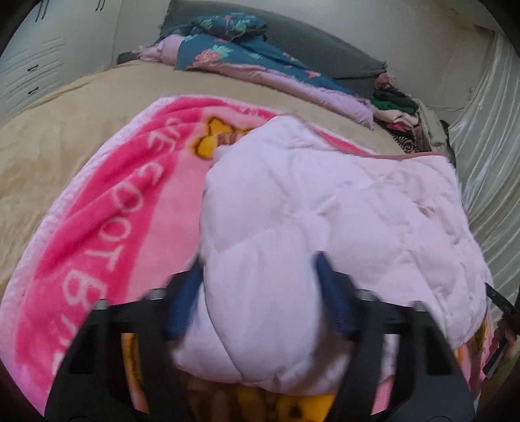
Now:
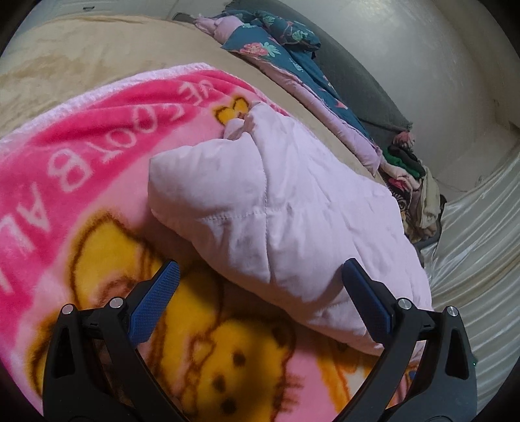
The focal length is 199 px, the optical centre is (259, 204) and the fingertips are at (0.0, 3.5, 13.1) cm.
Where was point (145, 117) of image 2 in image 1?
[127, 197]
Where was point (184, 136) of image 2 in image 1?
[175, 192]
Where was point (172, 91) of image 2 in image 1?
[142, 149]
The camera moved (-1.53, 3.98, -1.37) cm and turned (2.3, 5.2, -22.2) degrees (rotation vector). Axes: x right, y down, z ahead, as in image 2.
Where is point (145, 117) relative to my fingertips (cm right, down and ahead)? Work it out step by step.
Same point in image 1: (127, 197)
Lens distortion: too large to triangulate
Depth by eye: about 18.1 cm
Right of the camera: about -12.8 cm
Down from the camera: about -9.7 cm
From the fingertips = (right, down, depth) - fingertips = (-12.8, -9.7, 18.1) - (0.0, 3.5, 13.1) = (-12.8, -13.2, 5.0) cm
If I closed now, would that point be between the fingertips? no
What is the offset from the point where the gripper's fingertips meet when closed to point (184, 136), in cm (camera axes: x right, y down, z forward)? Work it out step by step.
Same point in image 1: (175, 192)
Lens distortion: too large to triangulate
Depth by eye: about 21.4 cm
Right of the camera: about -8.9 cm
Down from the camera: about -8.1 cm
From the fingertips = (right, down, depth) - fingertips = (-8.9, -8.1, 21.4) - (0.0, 3.5, 13.1) = (-8.9, -11.6, 8.3) cm
If I closed now, would that point be between the fingertips? no
